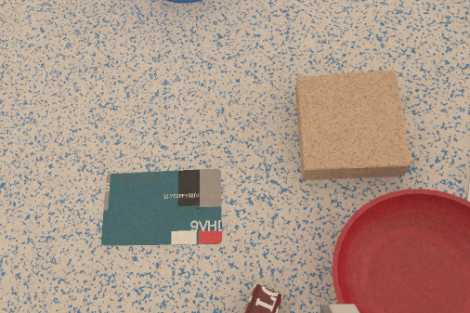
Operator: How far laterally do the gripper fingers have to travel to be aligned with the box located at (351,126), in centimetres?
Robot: 12.5 centimetres to the right
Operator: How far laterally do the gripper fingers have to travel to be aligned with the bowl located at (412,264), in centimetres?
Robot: 15.6 centimetres to the right
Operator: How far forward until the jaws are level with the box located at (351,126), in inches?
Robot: 7.6 inches
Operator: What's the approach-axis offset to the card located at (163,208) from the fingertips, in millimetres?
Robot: 194 millimetres
